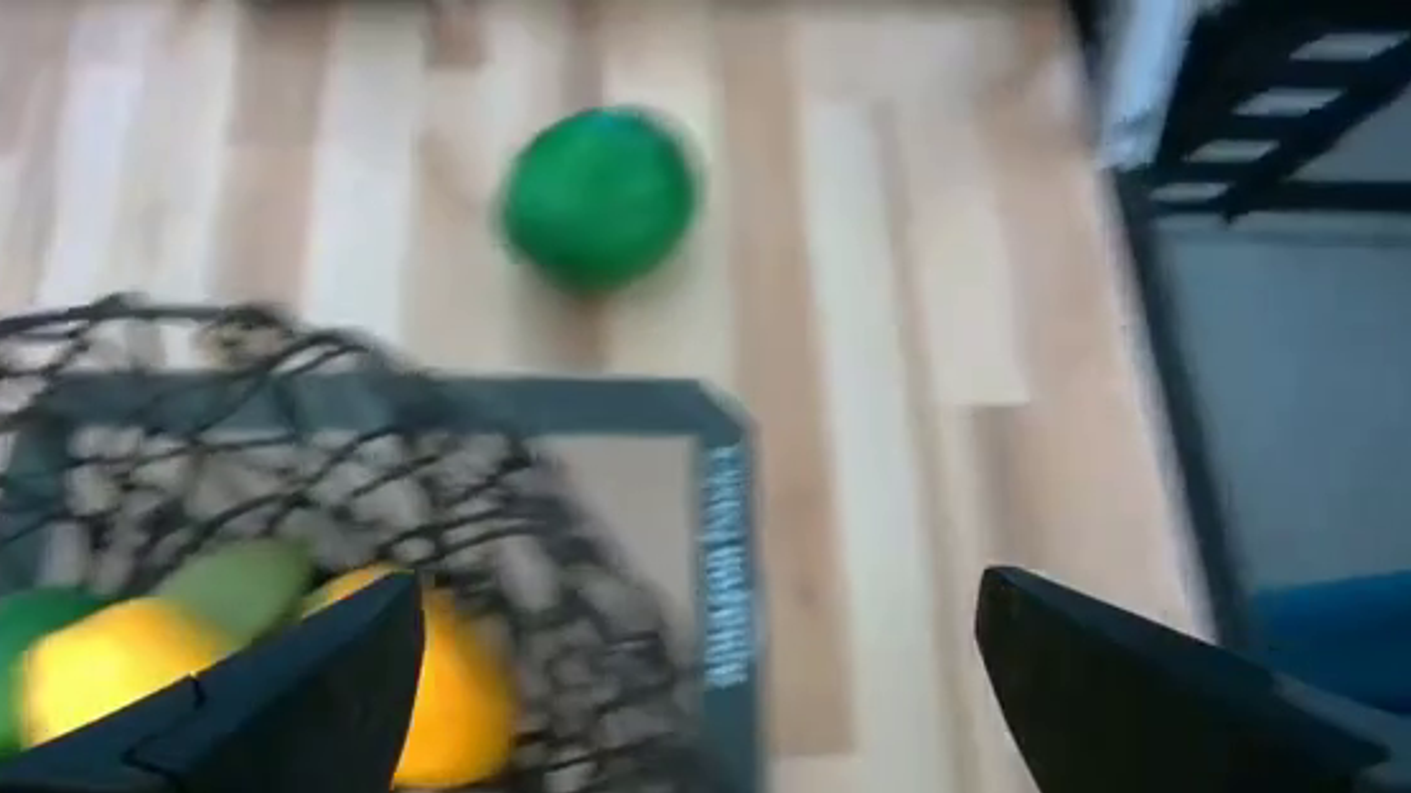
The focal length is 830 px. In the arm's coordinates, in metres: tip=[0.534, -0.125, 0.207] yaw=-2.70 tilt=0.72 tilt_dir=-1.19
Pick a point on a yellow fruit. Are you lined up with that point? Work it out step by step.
Yellow fruit: pixel (118, 657)
Spot straight below the gripper: (631, 721)
Offset right in the image: about -0.135 m
Offset up in the image: about 0.010 m
Image right, in the arm's axes = (cos(yaw), sin(yaw)) = (cos(-2.70), sin(-2.70)) = (-0.904, -0.427)
Image up, in the arm's axes = (-sin(yaw), cos(yaw)) = (0.427, -0.904)
Move = offset right * image right + offset up * image up = -0.135 * (-0.904, -0.427) + 0.010 * (0.427, -0.904) = (0.126, 0.049) m
Goal = tip + move = (0.534, -0.125) + (0.126, 0.049) = (0.660, -0.076) m
Length of the move = sqrt(0.126^2 + 0.049^2) = 0.135 m
Lined up (within 0.02 m)? 0.135 >= 0.02, so no
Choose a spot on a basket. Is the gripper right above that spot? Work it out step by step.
Basket: pixel (54, 446)
Spot straight below the gripper: (631, 721)
Offset right in the image: about -0.230 m
Offset up in the image: about 0.105 m
Image right, in the arm's axes = (cos(yaw), sin(yaw)) = (cos(-2.70), sin(-2.70)) = (-0.904, -0.427)
Image up, in the arm's axes = (-sin(yaw), cos(yaw)) = (0.427, -0.904)
Move = offset right * image right + offset up * image up = -0.230 * (-0.904, -0.427) + 0.105 * (0.427, -0.904) = (0.253, 0.003) m
Goal = tip + move = (0.534, -0.125) + (0.253, 0.003) = (0.787, -0.122) m
Length of the move = sqrt(0.253^2 + 0.003^2) = 0.253 m
Lined up (within 0.02 m)? 0.253 >= 0.02, so no
